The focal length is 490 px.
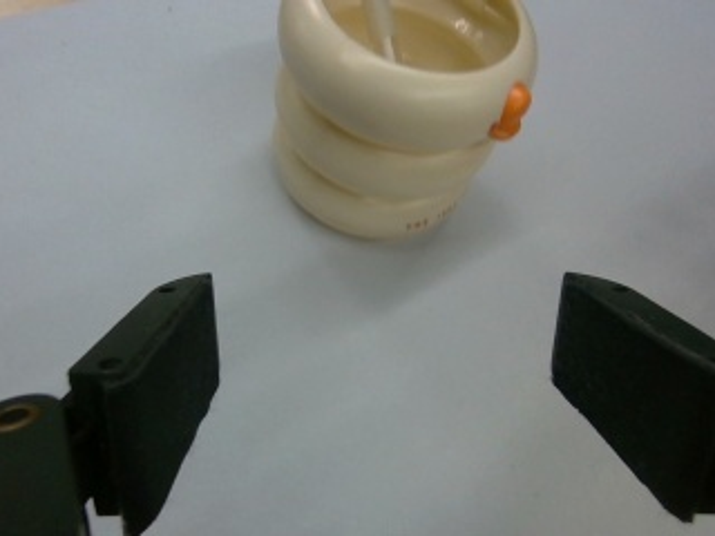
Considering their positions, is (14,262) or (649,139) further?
(649,139)

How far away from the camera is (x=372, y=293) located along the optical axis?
0.765 ft

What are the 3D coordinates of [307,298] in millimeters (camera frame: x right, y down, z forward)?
(-23, 14, 226)

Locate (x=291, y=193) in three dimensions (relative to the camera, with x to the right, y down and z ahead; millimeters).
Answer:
(-32, -37, 238)

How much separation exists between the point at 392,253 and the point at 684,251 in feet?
0.577

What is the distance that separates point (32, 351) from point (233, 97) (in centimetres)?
16.6

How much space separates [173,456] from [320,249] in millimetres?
171

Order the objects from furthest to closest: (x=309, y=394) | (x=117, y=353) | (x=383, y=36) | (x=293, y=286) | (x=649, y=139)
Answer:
(x=649, y=139)
(x=293, y=286)
(x=309, y=394)
(x=383, y=36)
(x=117, y=353)

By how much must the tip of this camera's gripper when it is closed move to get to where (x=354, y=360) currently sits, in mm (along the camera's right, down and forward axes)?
(-9, 34, 103)

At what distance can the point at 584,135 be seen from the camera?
1.021ft

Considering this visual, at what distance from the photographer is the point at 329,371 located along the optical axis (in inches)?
8.35

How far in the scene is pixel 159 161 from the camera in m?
0.245

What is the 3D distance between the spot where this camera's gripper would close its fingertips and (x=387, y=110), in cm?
8.1

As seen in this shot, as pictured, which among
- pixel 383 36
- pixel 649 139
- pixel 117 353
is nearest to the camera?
pixel 117 353

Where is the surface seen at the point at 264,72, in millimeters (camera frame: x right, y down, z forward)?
(-55, -116, 286)

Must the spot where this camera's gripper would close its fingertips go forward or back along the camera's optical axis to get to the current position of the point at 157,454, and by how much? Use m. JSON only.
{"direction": "back", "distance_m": 0.045}

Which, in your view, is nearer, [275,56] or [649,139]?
[275,56]

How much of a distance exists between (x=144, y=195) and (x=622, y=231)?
26.1cm

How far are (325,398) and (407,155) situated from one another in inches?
4.18

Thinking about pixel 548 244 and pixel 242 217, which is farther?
pixel 548 244

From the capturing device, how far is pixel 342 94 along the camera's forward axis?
0.168 meters

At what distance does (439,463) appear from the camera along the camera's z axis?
20.3 centimetres

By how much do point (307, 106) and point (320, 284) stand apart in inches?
3.23

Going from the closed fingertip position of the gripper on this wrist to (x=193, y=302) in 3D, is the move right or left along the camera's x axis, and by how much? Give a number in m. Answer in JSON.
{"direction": "left", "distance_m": 0.035}

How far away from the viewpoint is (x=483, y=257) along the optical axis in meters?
0.255

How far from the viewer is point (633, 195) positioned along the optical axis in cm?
29.5

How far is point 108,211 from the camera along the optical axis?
0.227m
